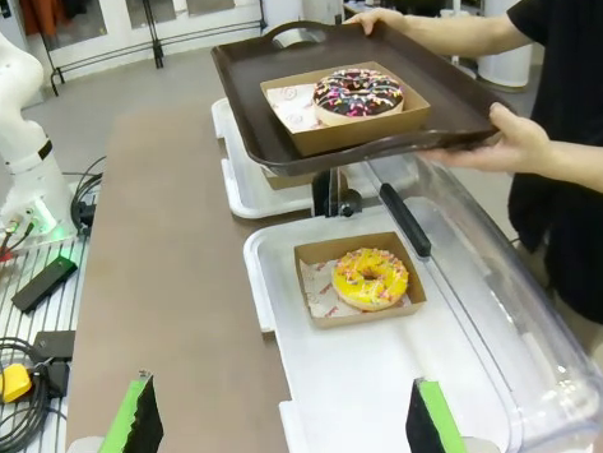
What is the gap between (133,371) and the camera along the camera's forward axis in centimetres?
52.0

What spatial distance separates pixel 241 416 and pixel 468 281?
11.16 inches

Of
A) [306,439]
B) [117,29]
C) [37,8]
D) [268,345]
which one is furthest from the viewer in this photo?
[117,29]

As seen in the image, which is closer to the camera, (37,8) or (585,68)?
(585,68)

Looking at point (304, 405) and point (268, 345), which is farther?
point (268, 345)

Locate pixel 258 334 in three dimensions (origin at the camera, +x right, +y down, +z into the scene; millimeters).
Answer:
(-53, 133, 556)

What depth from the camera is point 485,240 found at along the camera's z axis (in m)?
0.407

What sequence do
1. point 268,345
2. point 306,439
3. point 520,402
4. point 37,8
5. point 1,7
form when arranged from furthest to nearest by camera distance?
point 37,8 → point 1,7 → point 268,345 → point 306,439 → point 520,402

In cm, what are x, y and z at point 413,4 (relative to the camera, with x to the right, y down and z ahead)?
(80.4, -155.3, 292.7)

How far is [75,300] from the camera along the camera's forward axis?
0.813 meters

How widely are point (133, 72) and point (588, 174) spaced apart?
4.120 meters

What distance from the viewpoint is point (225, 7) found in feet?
13.081

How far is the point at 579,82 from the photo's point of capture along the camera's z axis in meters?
0.520

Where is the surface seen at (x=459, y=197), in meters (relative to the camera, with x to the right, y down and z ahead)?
(0.165, -0.032, 0.465)

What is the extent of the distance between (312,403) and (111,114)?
3256 mm

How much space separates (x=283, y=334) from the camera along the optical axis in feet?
1.765

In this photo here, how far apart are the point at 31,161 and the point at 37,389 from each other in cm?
49.9

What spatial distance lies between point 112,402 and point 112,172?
1.749 feet

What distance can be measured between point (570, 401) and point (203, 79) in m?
3.577

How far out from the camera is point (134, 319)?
23.00 inches

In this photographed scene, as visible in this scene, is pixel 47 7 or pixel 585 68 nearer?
pixel 585 68

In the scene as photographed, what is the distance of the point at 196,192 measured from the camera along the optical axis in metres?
0.796

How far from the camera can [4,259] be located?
878 mm
